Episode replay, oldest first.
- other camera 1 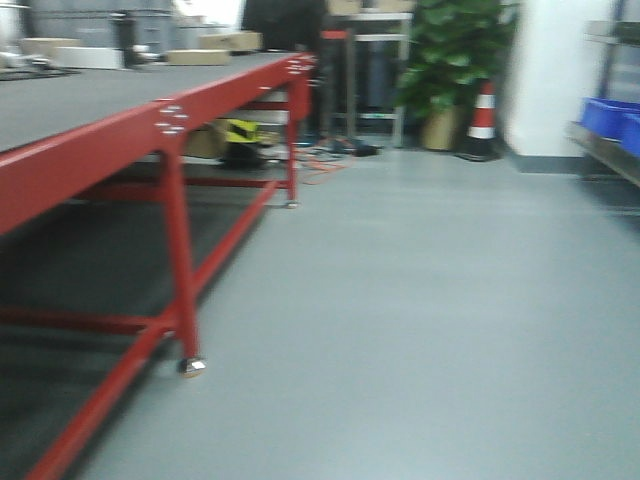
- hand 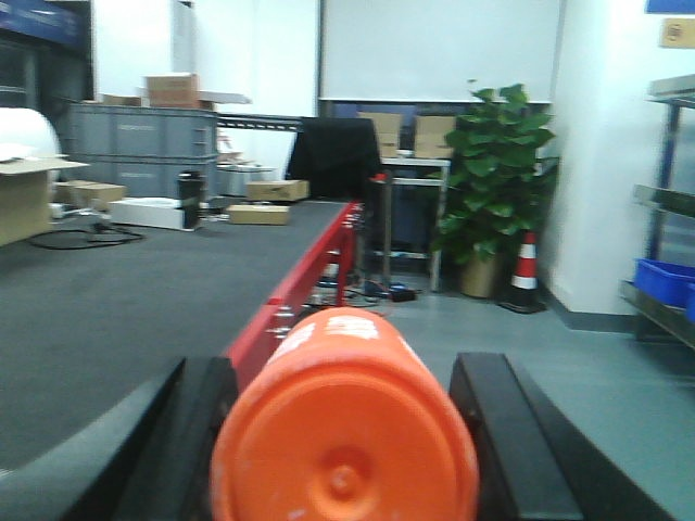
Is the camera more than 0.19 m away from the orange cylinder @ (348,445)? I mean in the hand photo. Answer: No
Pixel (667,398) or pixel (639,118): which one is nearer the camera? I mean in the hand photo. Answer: pixel (667,398)
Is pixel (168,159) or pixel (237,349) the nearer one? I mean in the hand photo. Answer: pixel (237,349)
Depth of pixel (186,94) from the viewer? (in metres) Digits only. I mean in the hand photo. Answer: 3.42
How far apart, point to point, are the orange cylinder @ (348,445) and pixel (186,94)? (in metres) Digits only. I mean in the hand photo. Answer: 3.59
